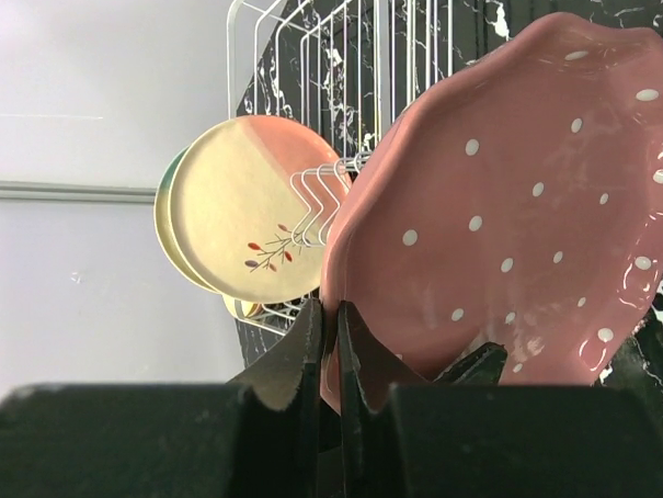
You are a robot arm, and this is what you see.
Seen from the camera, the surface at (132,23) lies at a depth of 24.8 inches.
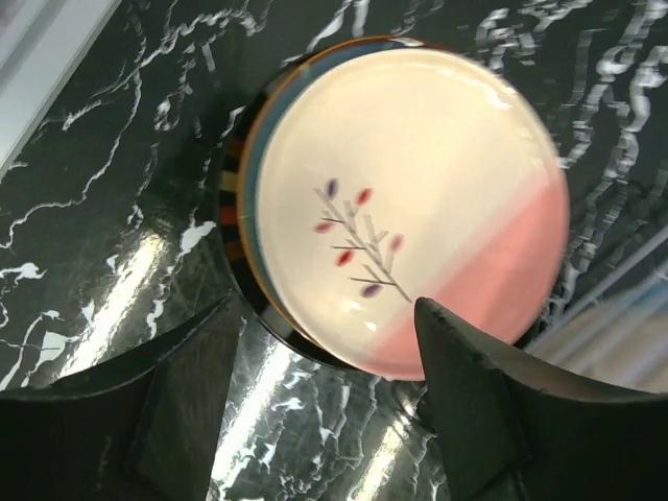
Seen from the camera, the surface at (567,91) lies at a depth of 13.4 inches.
